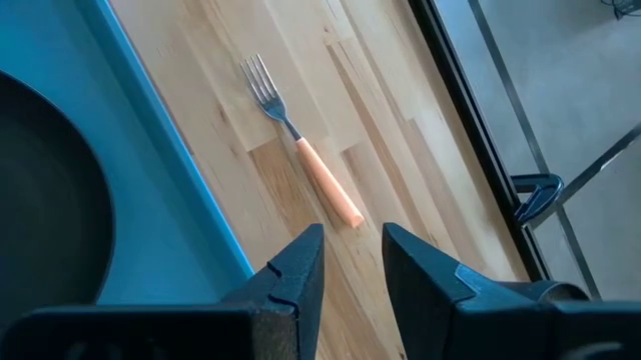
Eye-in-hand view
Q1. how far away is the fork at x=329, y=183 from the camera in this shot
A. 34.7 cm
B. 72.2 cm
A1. A. 34.7 cm

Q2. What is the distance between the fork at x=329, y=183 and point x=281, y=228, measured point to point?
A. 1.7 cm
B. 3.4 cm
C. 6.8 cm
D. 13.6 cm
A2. C. 6.8 cm

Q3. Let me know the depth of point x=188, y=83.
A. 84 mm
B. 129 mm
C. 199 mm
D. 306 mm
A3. D. 306 mm

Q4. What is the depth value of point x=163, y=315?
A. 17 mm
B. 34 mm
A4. B. 34 mm

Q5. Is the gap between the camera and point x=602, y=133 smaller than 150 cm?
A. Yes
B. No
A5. B. No

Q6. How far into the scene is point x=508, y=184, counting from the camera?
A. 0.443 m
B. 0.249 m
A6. A. 0.443 m

